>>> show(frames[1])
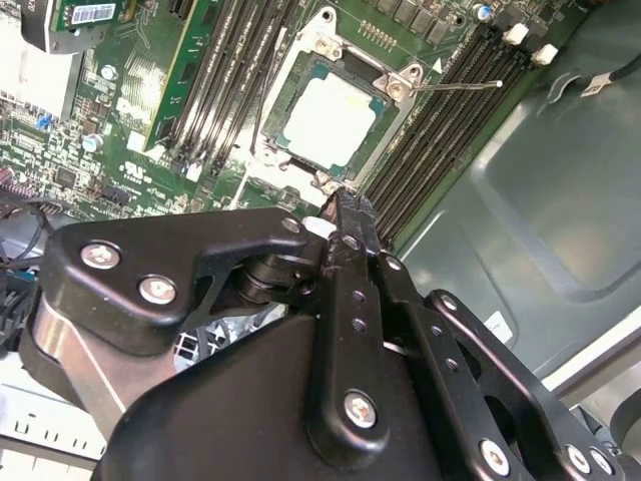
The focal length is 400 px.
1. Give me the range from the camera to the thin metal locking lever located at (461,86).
About 22.1 cm
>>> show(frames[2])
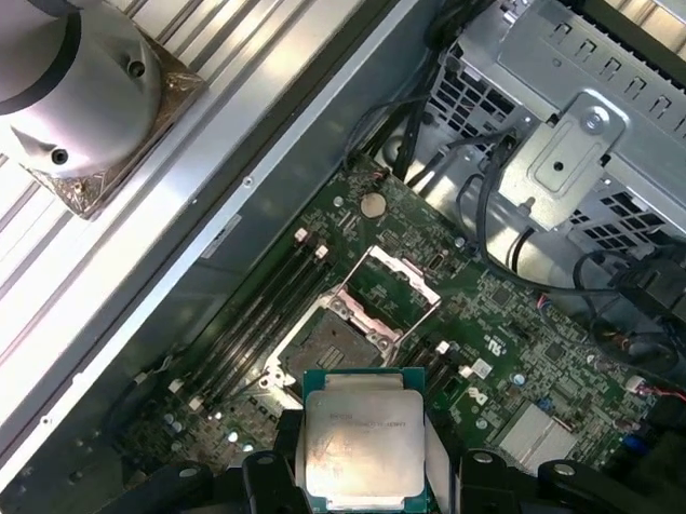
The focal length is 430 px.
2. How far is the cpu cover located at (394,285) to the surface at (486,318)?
About 7.6 cm
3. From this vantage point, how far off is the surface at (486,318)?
About 33.3 cm
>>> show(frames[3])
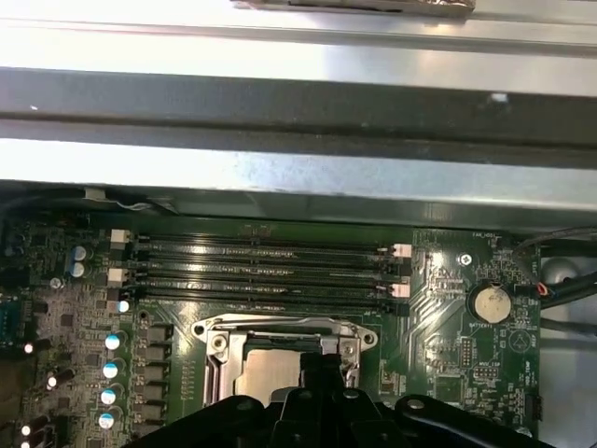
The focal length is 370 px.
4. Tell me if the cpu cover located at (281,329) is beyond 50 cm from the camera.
No
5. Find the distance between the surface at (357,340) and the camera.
About 20.0 cm
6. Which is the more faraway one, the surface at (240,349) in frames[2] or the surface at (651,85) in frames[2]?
The surface at (240,349) in frames[2]
